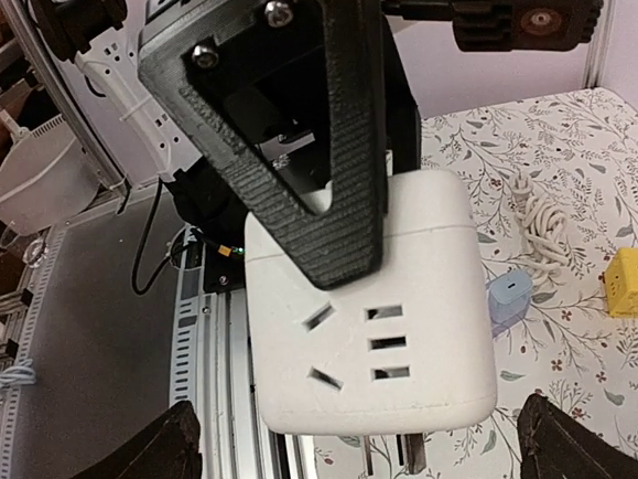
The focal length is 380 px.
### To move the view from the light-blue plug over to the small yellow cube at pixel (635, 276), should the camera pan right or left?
Right

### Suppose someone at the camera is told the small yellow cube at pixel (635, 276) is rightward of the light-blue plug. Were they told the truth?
Yes

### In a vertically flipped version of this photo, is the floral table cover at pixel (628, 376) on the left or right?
Right

